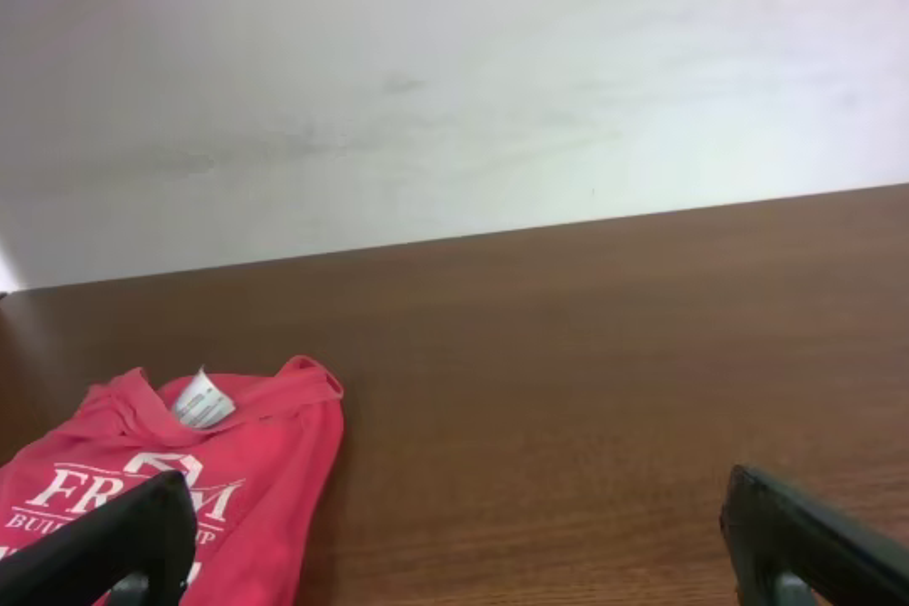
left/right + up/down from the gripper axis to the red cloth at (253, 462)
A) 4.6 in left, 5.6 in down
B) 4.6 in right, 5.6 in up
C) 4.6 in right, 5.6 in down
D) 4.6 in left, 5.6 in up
A
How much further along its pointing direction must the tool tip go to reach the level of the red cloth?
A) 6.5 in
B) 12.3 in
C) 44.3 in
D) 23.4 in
A
